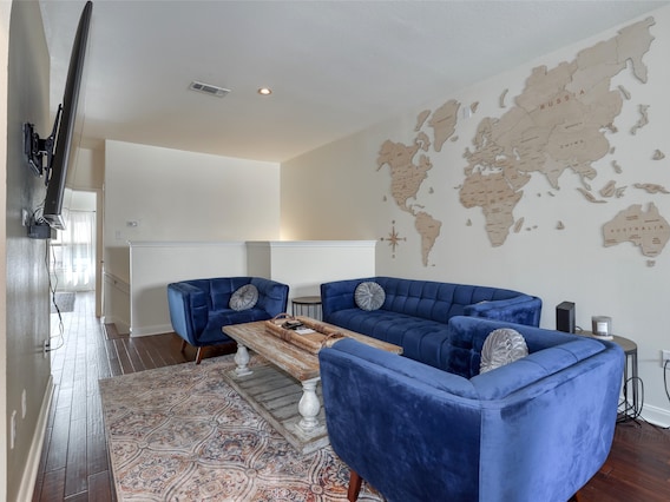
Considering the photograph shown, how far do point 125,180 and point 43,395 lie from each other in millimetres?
3703

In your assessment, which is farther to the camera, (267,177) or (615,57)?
(267,177)

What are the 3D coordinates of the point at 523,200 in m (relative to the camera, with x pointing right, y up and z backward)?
(1.62, 0.43, -3.05)

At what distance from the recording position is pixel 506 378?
44.2 inches

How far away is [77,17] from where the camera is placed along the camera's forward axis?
2499 mm

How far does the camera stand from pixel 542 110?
2.88 m

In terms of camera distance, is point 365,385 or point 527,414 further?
point 365,385

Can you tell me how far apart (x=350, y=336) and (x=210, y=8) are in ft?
7.93

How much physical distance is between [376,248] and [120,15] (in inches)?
133

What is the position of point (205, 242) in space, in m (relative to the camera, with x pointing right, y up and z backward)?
(-1.78, 0.12, -5.11)

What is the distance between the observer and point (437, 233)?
385 cm

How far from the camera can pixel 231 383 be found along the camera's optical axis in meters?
2.97

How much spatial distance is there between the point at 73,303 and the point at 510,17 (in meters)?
8.80

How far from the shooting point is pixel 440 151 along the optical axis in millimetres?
3790

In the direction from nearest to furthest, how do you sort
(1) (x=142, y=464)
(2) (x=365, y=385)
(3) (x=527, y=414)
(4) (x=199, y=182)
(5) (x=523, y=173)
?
(3) (x=527, y=414) → (2) (x=365, y=385) → (1) (x=142, y=464) → (5) (x=523, y=173) → (4) (x=199, y=182)

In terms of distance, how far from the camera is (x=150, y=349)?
4169mm

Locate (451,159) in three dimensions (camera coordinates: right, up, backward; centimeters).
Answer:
(120, 94, -368)

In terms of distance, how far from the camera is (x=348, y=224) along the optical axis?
205 inches

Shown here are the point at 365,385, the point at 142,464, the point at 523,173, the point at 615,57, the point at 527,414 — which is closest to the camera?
the point at 527,414

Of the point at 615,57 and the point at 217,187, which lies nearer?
the point at 615,57

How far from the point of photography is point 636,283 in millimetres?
2402

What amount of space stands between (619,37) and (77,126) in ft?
11.4

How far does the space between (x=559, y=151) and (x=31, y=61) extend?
138 inches
